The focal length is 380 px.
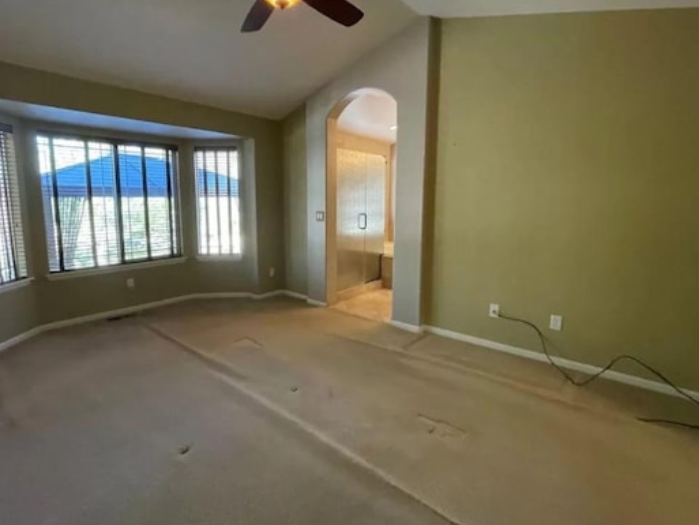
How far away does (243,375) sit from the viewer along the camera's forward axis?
2986mm

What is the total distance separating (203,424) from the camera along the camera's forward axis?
2.35 m

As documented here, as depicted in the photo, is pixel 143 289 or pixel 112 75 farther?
pixel 143 289

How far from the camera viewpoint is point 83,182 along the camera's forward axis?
13.0 ft

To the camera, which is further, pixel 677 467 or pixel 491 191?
pixel 491 191

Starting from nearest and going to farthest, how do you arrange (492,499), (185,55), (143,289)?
(492,499) → (185,55) → (143,289)

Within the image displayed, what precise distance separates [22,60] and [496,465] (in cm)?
435

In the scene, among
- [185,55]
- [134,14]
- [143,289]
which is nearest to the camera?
[134,14]

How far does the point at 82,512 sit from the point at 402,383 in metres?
2.06

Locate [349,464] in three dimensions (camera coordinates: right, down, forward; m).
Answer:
(-0.01, 1.07, 2.09)

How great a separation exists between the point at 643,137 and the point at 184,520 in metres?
3.64

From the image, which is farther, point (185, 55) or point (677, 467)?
point (185, 55)

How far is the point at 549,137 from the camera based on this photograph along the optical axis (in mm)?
3171

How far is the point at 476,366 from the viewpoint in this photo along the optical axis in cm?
331

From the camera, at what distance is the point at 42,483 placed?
184cm

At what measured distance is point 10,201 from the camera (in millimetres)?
3398

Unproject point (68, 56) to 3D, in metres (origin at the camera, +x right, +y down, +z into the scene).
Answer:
(-2.28, -1.67, 2.83)

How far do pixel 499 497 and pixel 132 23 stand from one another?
12.5 feet

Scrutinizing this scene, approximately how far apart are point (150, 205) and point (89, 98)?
5.10ft

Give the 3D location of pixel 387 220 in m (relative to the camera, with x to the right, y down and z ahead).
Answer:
(0.69, -0.82, 7.29)

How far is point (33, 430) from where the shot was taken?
7.30 ft

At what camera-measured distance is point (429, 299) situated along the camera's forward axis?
3.99 meters

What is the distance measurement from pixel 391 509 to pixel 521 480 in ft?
2.32
